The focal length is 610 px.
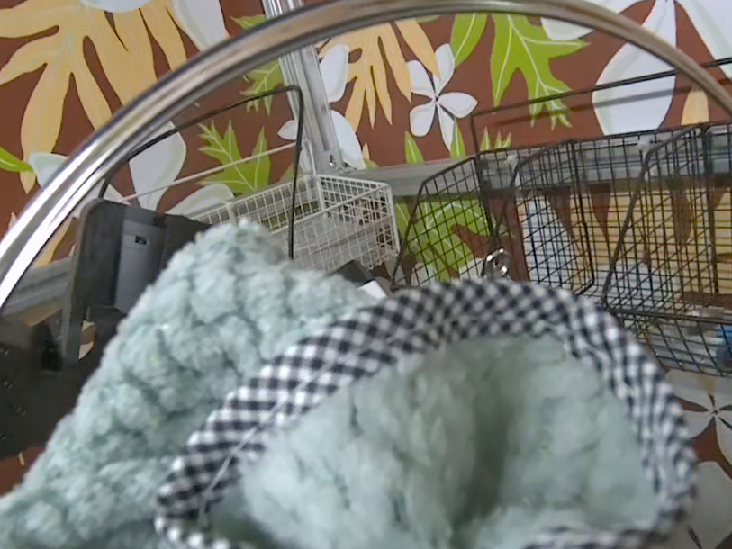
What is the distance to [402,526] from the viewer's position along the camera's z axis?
0.234 ft

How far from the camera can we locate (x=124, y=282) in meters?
0.32

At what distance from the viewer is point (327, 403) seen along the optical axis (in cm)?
7.5

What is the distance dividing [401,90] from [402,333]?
0.67 m

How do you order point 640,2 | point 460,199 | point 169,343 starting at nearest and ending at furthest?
point 169,343, point 640,2, point 460,199

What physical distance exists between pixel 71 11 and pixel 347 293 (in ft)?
2.29

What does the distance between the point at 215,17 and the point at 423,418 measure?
0.78 m

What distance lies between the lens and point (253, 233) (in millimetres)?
104

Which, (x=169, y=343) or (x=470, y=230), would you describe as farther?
(x=470, y=230)

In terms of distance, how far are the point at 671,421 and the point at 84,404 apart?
8.1cm

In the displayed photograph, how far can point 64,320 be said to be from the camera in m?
0.31

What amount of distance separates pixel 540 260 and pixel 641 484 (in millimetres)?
579

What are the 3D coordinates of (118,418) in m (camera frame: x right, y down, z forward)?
(-0.035, 0.019, 0.084)

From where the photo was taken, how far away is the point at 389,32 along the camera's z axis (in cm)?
70.5

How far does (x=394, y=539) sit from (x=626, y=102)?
520 mm

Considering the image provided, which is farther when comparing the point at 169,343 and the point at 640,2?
the point at 640,2

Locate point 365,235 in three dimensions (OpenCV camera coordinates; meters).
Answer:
(0.000, -0.038, 0.713)

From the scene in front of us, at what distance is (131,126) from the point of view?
0.16 metres

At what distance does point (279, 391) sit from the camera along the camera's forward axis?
75 mm

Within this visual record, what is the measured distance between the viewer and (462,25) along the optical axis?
626mm

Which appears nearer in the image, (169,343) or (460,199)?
(169,343)

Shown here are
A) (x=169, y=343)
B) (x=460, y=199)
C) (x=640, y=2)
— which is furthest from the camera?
(x=460, y=199)

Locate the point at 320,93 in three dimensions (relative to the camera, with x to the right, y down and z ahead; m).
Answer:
(-0.058, -0.214, 0.830)
